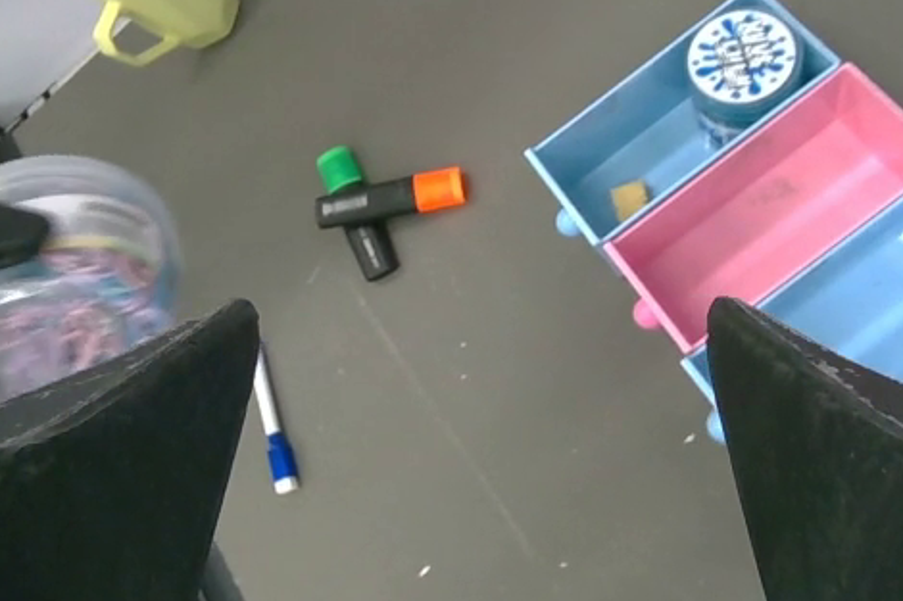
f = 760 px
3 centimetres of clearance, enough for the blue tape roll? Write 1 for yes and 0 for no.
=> 0
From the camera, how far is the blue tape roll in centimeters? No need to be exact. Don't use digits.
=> Forty-two centimetres
